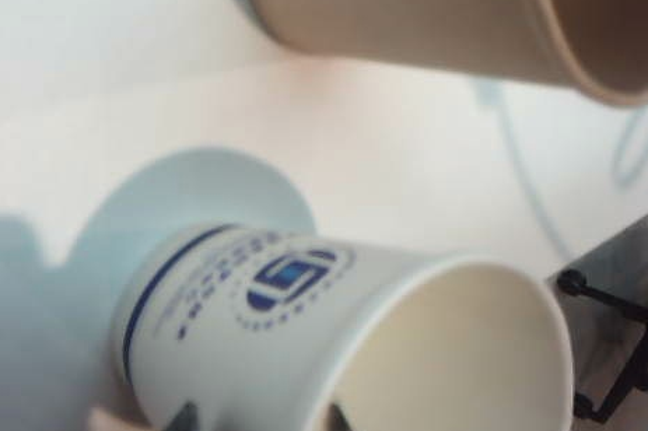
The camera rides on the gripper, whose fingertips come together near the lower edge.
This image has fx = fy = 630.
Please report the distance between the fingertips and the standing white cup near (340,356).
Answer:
1.6 cm.
